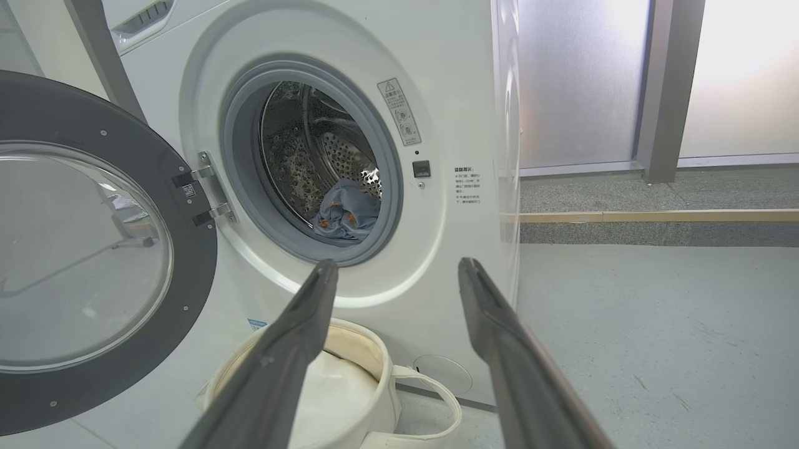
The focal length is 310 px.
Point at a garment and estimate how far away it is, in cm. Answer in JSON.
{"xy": [345, 220], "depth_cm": 59.7}
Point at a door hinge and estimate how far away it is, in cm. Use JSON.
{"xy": [187, 178], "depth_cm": 53.5}
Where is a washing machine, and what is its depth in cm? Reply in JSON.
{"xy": [370, 64], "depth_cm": 38.0}
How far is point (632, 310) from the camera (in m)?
0.727
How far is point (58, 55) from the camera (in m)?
1.529
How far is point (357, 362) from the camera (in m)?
0.586
